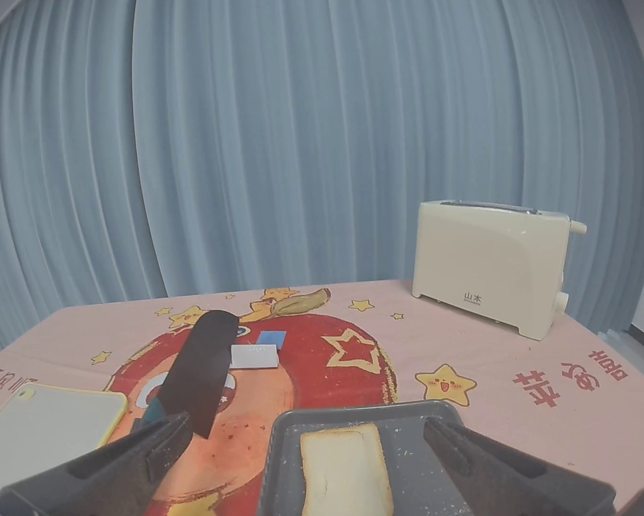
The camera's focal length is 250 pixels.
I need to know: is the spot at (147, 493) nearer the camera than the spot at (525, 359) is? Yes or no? yes
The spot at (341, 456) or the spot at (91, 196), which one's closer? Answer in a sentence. That's the spot at (341, 456).
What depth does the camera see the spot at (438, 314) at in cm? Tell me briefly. 35.1 cm.
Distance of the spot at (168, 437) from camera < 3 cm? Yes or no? no
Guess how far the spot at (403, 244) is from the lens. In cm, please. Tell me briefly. About 95.9 cm.
